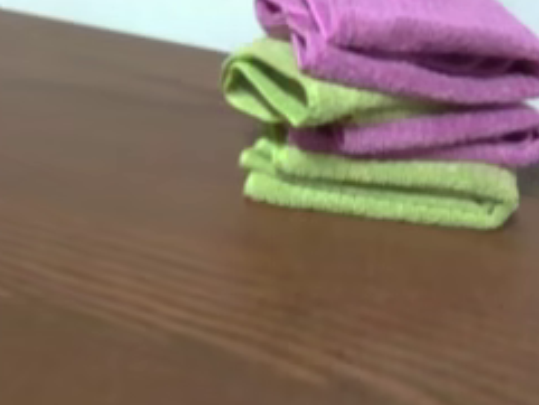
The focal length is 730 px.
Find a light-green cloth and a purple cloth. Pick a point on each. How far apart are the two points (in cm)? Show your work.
Light-green cloth: pixel (428, 191), depth ≈ 42.6 cm
Purple cloth: pixel (408, 34), depth ≈ 36.9 cm
Difference in the image plane ≈ 7.5 cm
Depth difference = 42.6 - 36.9 = 5.7 cm
Total distance = sqrt(difference in the image plane^2 + depth difference^2) = sqrt(7.5^2 + 5.7^2) = 9.4 cm
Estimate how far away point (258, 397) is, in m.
0.31
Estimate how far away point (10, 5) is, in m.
0.72
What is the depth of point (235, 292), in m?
0.37
